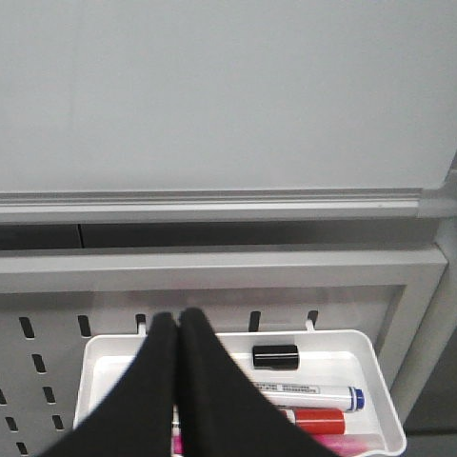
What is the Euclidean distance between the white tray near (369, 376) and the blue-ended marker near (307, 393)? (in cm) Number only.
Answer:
4.4
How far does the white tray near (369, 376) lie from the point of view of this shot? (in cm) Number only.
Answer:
30.9
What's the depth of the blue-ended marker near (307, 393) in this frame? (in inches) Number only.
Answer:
11.9
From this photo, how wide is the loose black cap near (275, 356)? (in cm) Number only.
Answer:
1.7
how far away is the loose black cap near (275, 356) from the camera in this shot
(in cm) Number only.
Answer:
32.5
